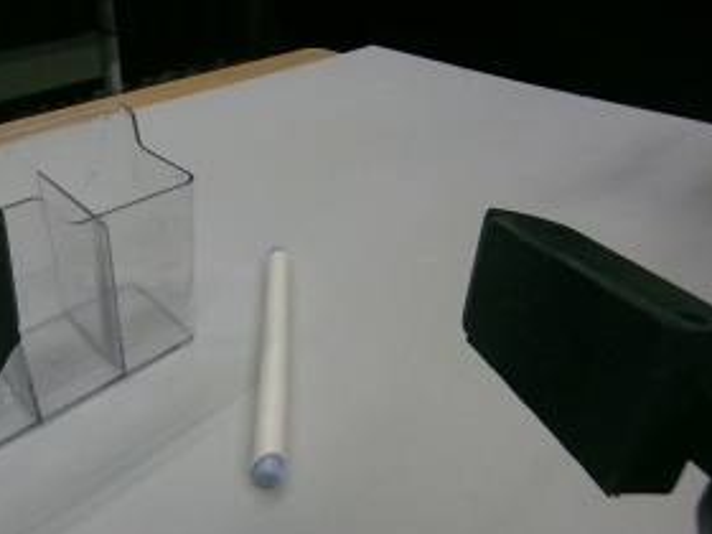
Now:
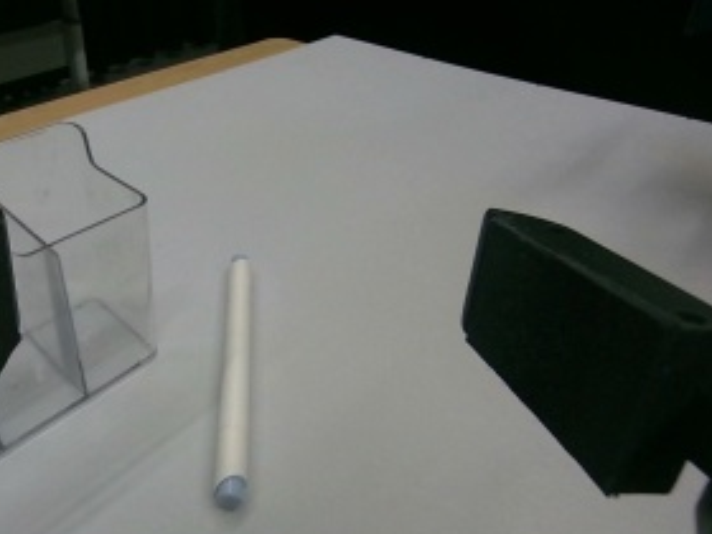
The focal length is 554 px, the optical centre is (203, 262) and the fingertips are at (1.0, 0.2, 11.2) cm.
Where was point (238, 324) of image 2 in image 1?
[275, 311]
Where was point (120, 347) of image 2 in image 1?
[159, 329]
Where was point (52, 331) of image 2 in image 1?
[94, 310]
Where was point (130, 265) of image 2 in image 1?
[172, 248]
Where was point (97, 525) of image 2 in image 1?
[134, 496]
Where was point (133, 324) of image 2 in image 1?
[171, 308]
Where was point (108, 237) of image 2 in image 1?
[153, 215]
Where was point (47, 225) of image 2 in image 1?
[94, 199]
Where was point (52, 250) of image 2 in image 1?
[100, 221]
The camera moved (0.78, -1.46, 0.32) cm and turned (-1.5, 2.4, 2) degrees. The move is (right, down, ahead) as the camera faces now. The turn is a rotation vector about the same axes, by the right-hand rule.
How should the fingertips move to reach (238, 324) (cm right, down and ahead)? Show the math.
Match in image 1: (275, 311)
Lens distortion: small
Without the rotation = (275, 311) rotated by (1.5, -2.4, -2) degrees = (253, 294)
Shift in y = 294 - 324 = -30 px
Pixels from centre = 294 - 262 = 32 px
Depth = (focal length * move down - pixels from centre * move ahead) / shift = (554 * (-1.46) - 32 * 0.32) / (-30) = (-808.84 - 10.24) / (-30) = -819.08 / (-30) = 27.3 cm
Right of the camera = (x - centre x) * depth / focal length = (238 - 203) * 27.3 / 554 = 1.7 cm
Down from the camera = (y - centre y) * depth / focal length = (324 - 262) * 27.3 / 554 = 3.1 cm
From the fingertips = (right, down, depth) - fingertips = (1.7, 3.1, 27.3) - (1.0, 0.2, 11.2) = (0.7, 2.9, 16.1) cm
Is that point where the fingertips would close? no
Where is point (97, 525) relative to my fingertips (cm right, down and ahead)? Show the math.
Match in image 1: (134, 496)
Lens distortion: small
Without the rotation = (134, 496) rotated by (1.5, -2.4, -2) degrees = (119, 483)
Shift in y = 483 - 525 = -42 px
Pixels from centre = 483 - 262 = 221 px
Depth = (focal length * move down - pixels from centre * move ahead) / shift = (554 * (-1.46) - 221 * 0.32) / (-42) = (-808.84 - 70.72) / (-42) = -879.56 / (-42) = 20.9 cm
Right of the camera = (x - centre x) * depth / focal length = (97 - 203) * 20.9 / 554 = -4.0 cm
Down from the camera = (y - centre y) * depth / focal length = (525 - 262) * 20.9 / 554 = 9.9 cm
From the fingertips = (right, down, depth) - fingertips = (-4.0, 9.9, 20.9) - (1.0, 0.2, 11.2) = (-5.0, 9.7, 9.7) cm
Is that point where the fingertips would close? no
